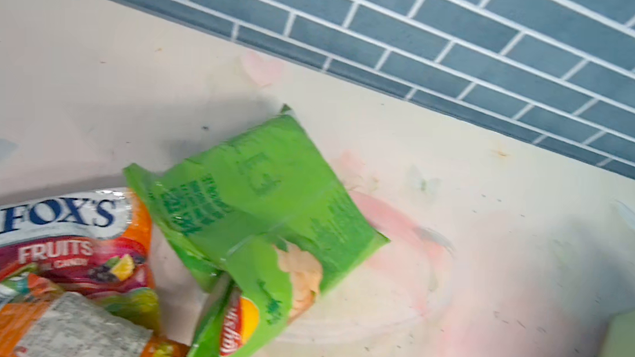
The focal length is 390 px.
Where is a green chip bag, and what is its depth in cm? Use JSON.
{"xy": [253, 211], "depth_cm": 28.3}
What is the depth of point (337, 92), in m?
0.474
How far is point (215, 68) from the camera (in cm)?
43.5
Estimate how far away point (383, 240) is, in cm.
36.0
